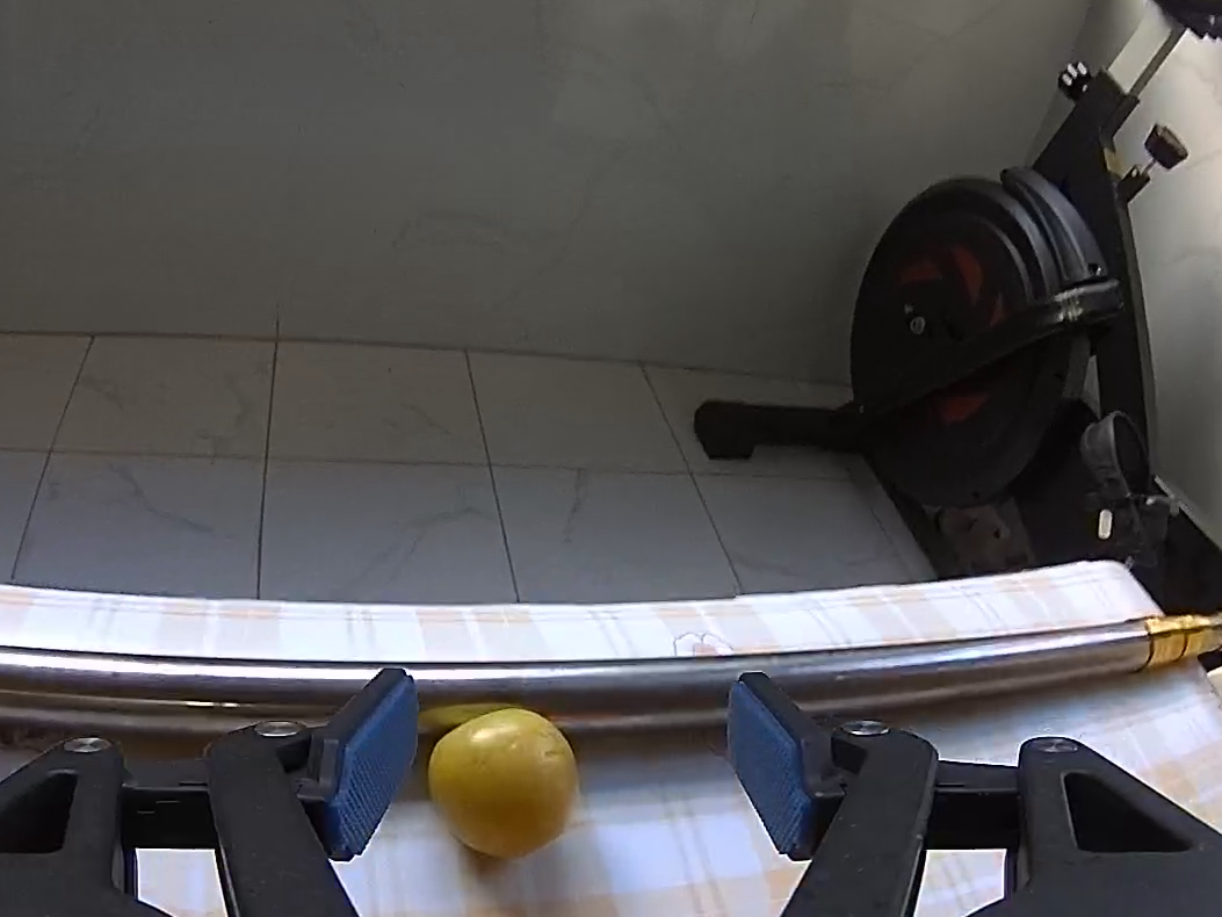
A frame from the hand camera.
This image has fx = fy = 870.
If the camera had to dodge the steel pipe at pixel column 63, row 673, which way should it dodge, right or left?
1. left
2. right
2
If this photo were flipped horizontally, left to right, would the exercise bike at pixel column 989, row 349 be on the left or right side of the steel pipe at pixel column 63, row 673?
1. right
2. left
2
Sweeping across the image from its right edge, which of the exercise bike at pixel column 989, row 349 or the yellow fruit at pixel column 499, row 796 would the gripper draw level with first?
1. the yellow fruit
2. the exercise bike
2
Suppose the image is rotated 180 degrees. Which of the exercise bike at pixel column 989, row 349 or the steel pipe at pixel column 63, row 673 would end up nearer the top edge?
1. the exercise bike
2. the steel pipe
2
